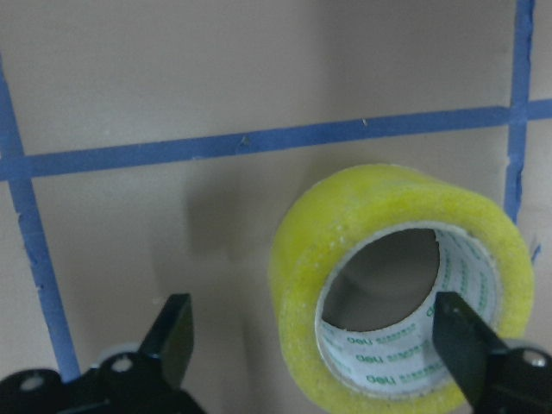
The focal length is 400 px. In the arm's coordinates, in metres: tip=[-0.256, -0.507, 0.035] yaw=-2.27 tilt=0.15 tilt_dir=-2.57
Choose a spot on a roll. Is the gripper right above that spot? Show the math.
Roll: at (385, 368)
Going straight down, the gripper lands at: (312, 303)
Gap right in the picture: about 0.038 m
Gap up in the picture: about -0.045 m
Picture right, in the arm's axes = (cos(yaw), sin(yaw)) = (cos(-2.27), sin(-2.27)) = (-0.644, -0.765)
Picture up, in the arm's axes = (-sin(yaw), cos(yaw)) = (0.765, -0.644)
Move = gap right * picture right + gap up * picture up = 0.038 * (-0.644, -0.765) + (-0.045) * (0.765, -0.644) = (-0.059, 0.000) m
New position = tip + move = (-0.256, -0.507) + (-0.059, 0.000) = (-0.315, -0.507) m
Length of the move = sqrt((-0.059)^2 + 0.000^2) = 0.059 m
Lined up (within 0.02 m)? 0.059 >= 0.02, so no
